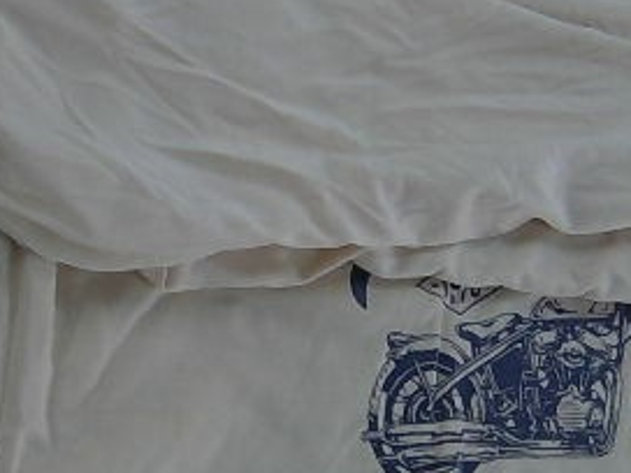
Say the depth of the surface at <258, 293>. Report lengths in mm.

359

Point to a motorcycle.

<548, 395>

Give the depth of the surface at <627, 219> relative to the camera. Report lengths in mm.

438

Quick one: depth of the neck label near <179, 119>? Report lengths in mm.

Neck label not found.

